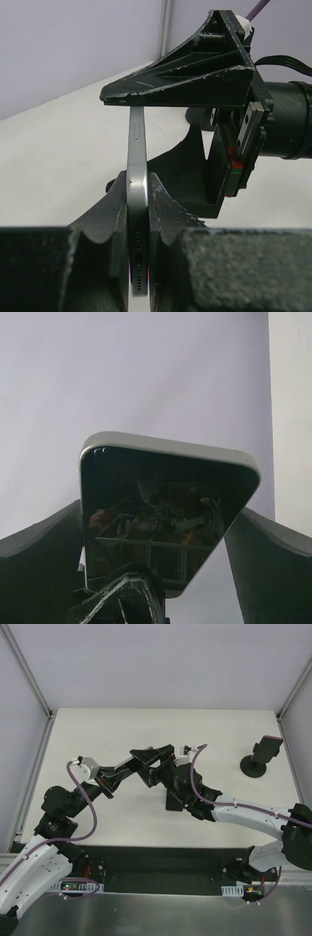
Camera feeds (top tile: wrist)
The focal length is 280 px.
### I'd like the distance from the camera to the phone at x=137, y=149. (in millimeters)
124mm.

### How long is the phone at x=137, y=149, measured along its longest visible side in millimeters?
92mm.

